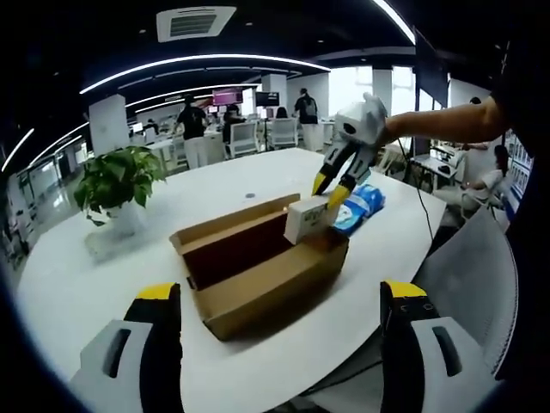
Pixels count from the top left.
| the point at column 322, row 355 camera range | 21 cm |
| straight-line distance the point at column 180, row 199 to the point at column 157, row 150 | 260 cm |
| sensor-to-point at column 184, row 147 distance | 251 cm |
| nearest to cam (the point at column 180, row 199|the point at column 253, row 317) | the point at column 253, row 317 |
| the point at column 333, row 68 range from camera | 464 cm |
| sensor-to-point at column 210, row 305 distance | 29 cm |
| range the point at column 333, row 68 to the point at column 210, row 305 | 669 cm |
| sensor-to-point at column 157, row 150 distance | 247 cm |
